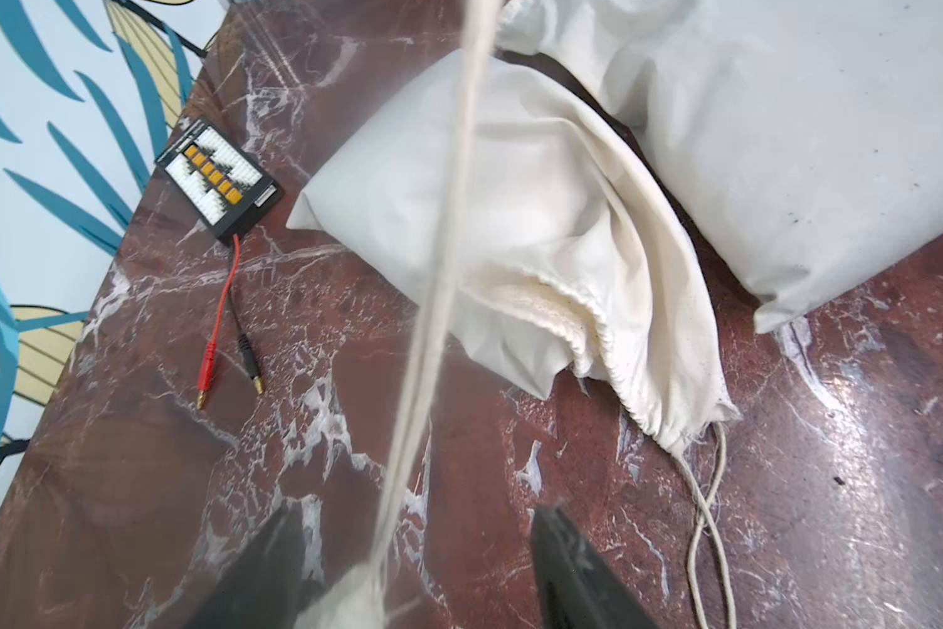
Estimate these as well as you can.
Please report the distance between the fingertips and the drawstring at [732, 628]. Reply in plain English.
19.3 centimeters away.
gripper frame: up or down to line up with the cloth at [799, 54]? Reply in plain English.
It's up.
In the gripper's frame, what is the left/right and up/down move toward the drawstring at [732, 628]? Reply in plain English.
It's 14.2 centimeters right and 12.5 centimeters down.
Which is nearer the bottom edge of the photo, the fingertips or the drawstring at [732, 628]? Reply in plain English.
The drawstring at [732, 628] is closer to the bottom edge than the fingertips.
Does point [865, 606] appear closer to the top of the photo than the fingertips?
No.
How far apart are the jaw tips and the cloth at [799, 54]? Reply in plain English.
That's about 25.2 centimeters.
